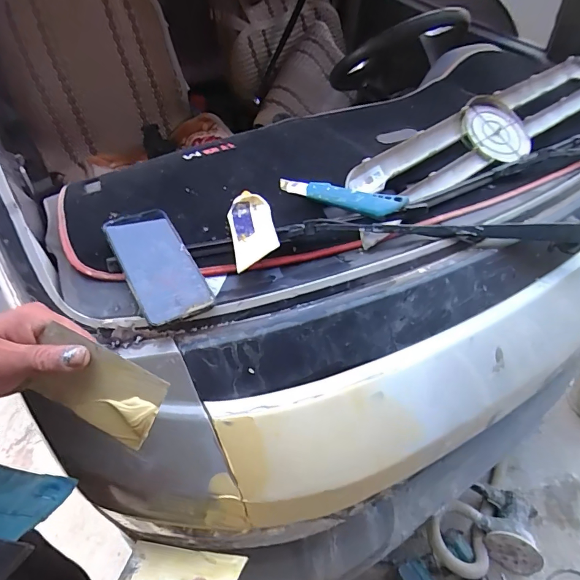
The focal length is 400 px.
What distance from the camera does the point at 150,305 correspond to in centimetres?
43.3

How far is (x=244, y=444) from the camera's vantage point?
453mm

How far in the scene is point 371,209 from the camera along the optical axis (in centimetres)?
53.7

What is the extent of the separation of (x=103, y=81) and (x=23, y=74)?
0.701 feet

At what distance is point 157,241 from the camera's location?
19.39 inches

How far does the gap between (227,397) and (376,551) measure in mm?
546

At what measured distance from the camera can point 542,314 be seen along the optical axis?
62.5cm

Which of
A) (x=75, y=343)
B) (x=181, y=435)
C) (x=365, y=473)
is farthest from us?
(x=365, y=473)

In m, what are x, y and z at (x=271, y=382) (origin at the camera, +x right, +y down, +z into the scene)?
(-0.021, 0.108, 0.471)

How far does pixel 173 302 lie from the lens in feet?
1.446

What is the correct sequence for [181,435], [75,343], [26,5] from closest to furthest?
[75,343] < [181,435] < [26,5]

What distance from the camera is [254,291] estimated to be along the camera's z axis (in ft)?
1.604

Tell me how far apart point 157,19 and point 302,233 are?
47.11 inches

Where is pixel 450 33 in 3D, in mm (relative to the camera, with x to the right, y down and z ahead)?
(408, -654, 1027)

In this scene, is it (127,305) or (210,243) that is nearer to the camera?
(127,305)

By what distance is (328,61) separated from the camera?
1.436m

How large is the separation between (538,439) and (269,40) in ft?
5.721

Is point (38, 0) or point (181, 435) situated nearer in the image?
point (181, 435)

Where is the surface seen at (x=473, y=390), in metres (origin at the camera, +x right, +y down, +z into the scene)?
(0.260, 0.143, 0.572)

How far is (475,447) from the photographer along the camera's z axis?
0.830 metres

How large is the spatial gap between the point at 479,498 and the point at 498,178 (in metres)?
1.010

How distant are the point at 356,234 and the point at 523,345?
305mm
